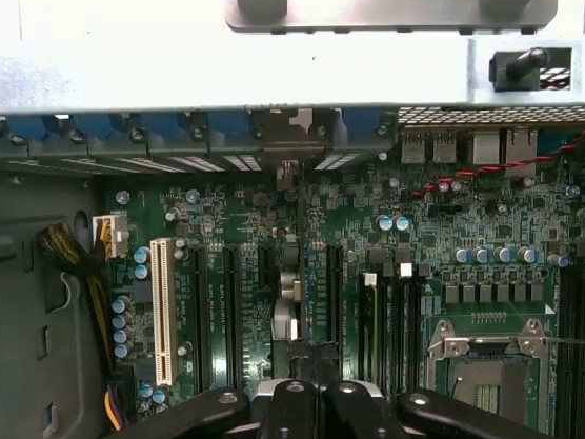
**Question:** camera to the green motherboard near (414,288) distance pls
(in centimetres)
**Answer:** 24.7cm

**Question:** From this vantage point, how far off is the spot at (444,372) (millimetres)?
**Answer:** 253mm

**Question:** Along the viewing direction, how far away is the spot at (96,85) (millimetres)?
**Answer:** 96mm

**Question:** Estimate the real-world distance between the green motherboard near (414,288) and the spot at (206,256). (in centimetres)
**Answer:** 12.5cm

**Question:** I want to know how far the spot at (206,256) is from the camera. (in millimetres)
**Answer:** 245mm

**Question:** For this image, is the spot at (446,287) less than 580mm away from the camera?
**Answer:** Yep

